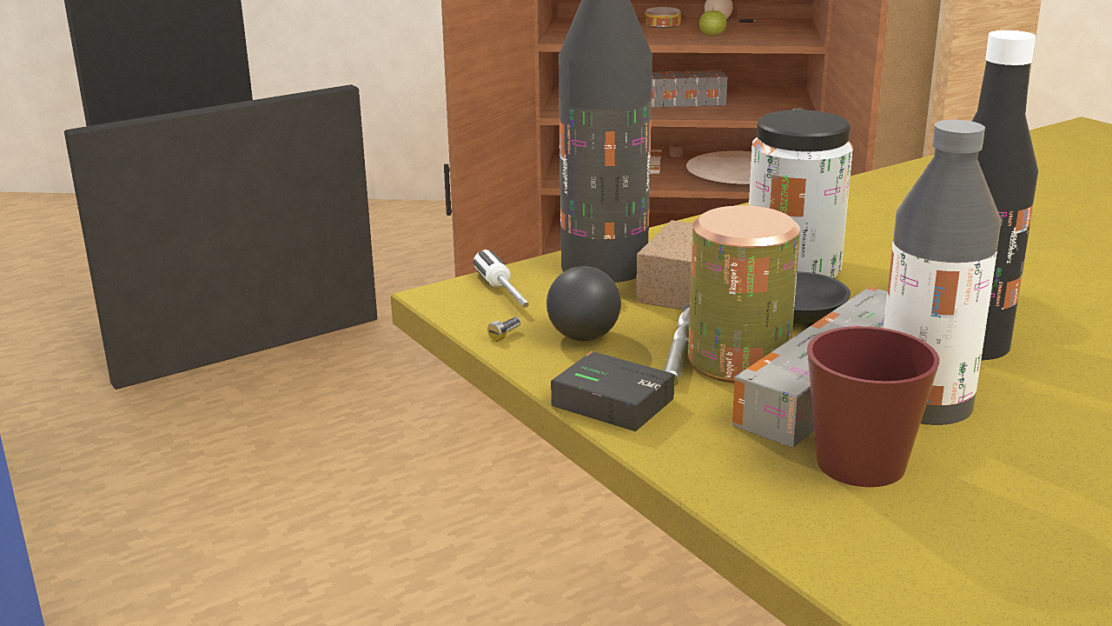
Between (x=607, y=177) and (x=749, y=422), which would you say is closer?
(x=749, y=422)

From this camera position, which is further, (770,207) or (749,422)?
(770,207)

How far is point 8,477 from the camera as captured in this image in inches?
70.38

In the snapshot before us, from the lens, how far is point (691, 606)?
1997 mm

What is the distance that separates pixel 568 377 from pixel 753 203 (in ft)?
0.902

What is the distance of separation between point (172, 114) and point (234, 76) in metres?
0.487

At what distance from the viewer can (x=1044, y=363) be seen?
2.906 ft

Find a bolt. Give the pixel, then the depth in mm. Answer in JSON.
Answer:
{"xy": [501, 328], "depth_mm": 924}

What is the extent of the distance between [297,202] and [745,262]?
83.44 inches

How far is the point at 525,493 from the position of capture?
2.311 m

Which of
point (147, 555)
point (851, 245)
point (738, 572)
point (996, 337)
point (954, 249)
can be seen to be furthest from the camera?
point (147, 555)

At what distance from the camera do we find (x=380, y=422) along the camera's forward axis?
8.421ft

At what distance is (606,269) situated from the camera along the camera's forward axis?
3.367 ft

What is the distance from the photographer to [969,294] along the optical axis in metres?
0.769

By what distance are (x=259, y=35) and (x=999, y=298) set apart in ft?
10.421

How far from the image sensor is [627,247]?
1.023m

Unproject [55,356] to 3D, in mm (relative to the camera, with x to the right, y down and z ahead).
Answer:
(-1181, 103, 2869)

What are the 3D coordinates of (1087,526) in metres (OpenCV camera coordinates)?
(0.305, 0.123, 0.699)
